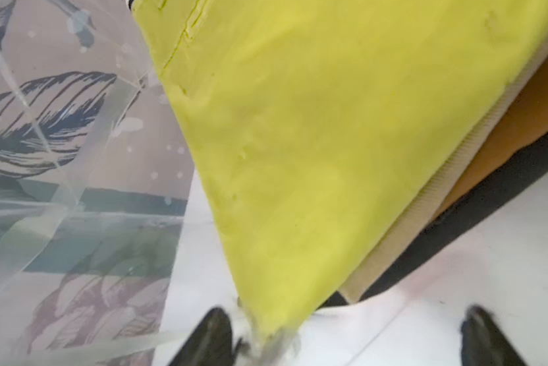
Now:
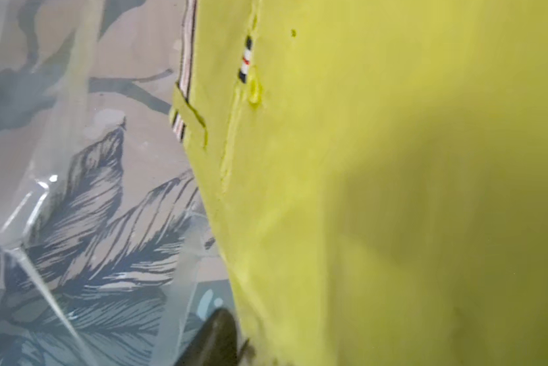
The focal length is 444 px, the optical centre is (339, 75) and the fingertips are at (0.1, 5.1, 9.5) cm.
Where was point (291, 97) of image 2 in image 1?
out of view
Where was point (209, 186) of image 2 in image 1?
[161, 40]
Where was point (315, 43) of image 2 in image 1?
out of view
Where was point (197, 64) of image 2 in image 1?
out of view
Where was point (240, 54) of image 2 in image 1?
out of view
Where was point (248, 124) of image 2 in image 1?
out of view
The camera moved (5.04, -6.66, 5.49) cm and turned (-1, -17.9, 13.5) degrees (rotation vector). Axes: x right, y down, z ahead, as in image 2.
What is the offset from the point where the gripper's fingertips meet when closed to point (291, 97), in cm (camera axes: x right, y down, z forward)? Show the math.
In image 1: out of view, so can't triangulate
Depth by eye: about 15.6 cm
Right of the camera = (x - centre x) * depth / focal length = (291 - 339) * 15.6 / 444 = -1.7 cm
Down from the camera = (y - centre y) * depth / focal length = (97 - 75) * 15.6 / 444 = 0.8 cm
Offset = (right, down, depth) - fingertips = (-1.7, 0.8, 15.6) - (0.1, 5.1, 9.5) = (-1.8, -4.3, 6.1) cm
Would the fingertips close on that exact spot? no
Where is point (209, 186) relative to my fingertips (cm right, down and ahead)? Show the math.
In image 1: (161, 40)
Lens distortion: small
Corrected for the turn = (161, 40) rotated by (1, 17.9, -13.5) degrees = (303, 59)
Parallax in y = 59 - 186 = -127 px
Pixels from centre = 59 - 75 = -16 px
Depth = (focal length * move down - pixels from centre * move ahead) / parallax = (444 * (-6.66) - (-16) * 5.49) / (-127) = (-2957.04 - (-87.84)) / (-127) = -2869.2 / (-127) = 22.6 cm
Right of the camera: about -6.6 cm
Down from the camera: about 5.3 cm
Offset = (right, down, depth) - fingertips = (-6.6, 5.3, 22.6) - (0.1, 5.1, 9.5) = (-6.7, 0.2, 13.1) cm
Would the fingertips close on that exact spot? no
